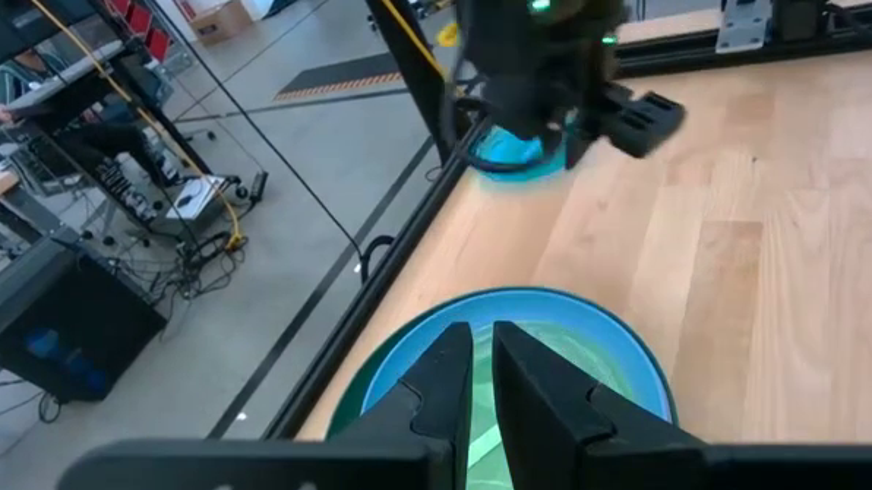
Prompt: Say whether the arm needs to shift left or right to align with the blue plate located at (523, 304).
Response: Right, judging by the image.

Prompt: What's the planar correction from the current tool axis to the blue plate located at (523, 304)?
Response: You'd move 5.6 centimetres right and 9.9 centimetres down.

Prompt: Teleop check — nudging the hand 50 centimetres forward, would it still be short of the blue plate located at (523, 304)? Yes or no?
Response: No

